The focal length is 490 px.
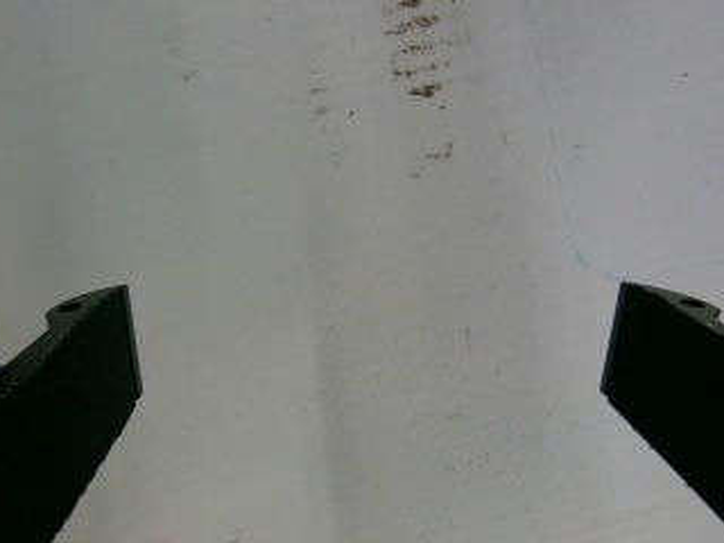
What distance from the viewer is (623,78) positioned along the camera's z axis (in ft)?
0.890

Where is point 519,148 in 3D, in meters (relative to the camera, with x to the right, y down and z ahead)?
(0.081, -0.064, 0.263)

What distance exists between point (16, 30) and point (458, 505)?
1.075 feet

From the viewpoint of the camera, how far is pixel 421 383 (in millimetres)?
259

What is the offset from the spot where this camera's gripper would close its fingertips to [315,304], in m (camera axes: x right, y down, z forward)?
(-0.022, 0.010, 0.136)

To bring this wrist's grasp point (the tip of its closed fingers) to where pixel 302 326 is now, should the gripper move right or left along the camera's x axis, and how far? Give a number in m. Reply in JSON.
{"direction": "left", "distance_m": 0.029}

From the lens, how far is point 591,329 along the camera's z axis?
0.272m

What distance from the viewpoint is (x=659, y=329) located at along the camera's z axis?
9.0 cm

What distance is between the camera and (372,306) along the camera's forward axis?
0.832 feet

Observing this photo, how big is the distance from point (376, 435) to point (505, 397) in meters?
0.071

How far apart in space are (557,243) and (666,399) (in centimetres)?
19.1

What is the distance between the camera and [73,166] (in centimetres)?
22.9

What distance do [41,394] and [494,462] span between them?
0.246m

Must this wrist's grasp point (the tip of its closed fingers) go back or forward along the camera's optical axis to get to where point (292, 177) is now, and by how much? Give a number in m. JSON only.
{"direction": "forward", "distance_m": 0.133}

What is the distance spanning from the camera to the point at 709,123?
27.9cm

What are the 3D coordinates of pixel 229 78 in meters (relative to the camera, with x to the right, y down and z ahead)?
(-0.066, -0.097, 0.239)

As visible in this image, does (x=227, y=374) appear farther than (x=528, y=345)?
No

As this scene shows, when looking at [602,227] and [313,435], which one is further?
[602,227]

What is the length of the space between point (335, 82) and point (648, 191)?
17.5cm

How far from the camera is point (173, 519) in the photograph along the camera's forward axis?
0.792ft

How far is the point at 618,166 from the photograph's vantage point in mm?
272

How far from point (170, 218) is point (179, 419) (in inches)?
3.99

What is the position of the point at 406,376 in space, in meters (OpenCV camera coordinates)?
(0.022, 0.054, 0.257)

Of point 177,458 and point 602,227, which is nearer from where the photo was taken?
point 177,458

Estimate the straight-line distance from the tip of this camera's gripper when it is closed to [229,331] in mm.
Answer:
147
